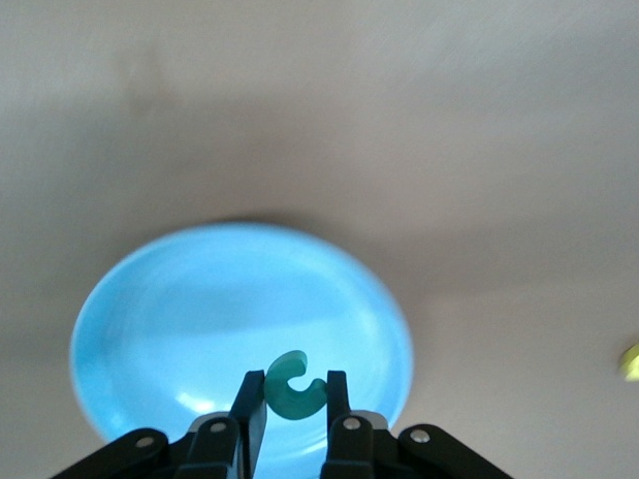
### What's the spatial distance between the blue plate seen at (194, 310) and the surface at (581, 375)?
around 10.6 inches

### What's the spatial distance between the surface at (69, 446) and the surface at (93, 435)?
around 0.9 inches

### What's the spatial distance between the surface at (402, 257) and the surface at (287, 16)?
around 5.6 inches

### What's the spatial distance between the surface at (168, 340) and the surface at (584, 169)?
around 10.5 inches

